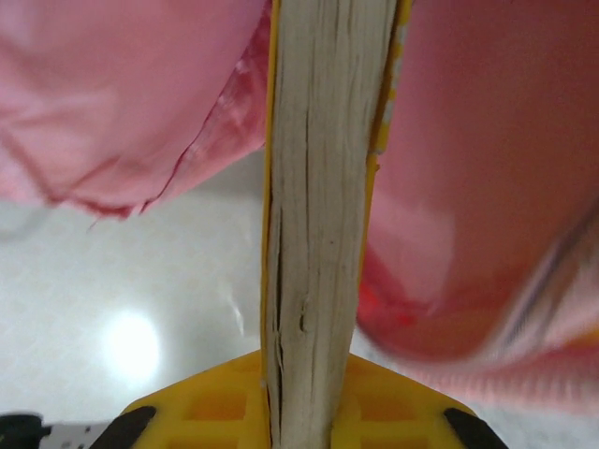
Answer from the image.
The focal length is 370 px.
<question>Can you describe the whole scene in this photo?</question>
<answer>A pale, worn, flat-edged object with yellow sides stands upright in the middle, between yellow gripper parts at the bottom. Pink fabric-like material hangs on the left, and a blurry pink and red item fills the right. Behind them is a pale, shiny surface with a bright reflection of light.</answer>
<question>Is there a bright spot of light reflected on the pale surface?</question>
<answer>Yes, a bright spot of light is reflected at the lower left.</answer>
<question>is the camera less than 10 cm away from the point at pixel (x=318, y=187)</question>
<answer>Yes.</answer>
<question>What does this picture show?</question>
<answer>It shows a close view of a pale, yellow-sided object at a yellow gripper, with pink items on both sides and a glossy pale surface behind.</answer>
<question>Find the distance between point (x=72, y=271) and the camera.</question>
<answer>65.7 cm.</answer>
